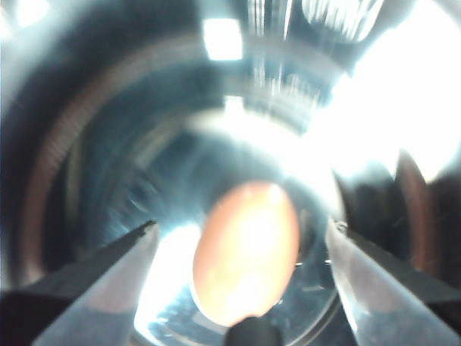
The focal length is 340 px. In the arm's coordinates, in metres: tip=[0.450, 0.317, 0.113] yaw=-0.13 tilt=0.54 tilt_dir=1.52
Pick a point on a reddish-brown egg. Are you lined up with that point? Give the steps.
Reddish-brown egg: at (245, 251)
Spot straight below the gripper: (250, 227)
Error right in the picture ≈ -0.003 m
Error up in the picture ≈ -0.011 m
Picture right, in the arm's axes = (cos(yaw), sin(yaw)) = (cos(-0.13), sin(-0.13)) = (0.992, -0.130)
Picture up, in the arm's axes = (-sin(yaw), cos(yaw)) = (0.130, 0.992)
Move = error right × picture right + error up × picture up = -0.003 × (0.992, -0.130) + (-0.011) × (0.130, 0.992) = (-0.004, -0.011) m
New position = tip + move = (0.450, 0.317) + (-0.004, -0.011) = (0.446, 0.306) m
Distance to move = √((-0.004)² + (-0.011)²) = 0.012 m
Lined up (within 0.02 m)? 0.012 < 0.02, so yes
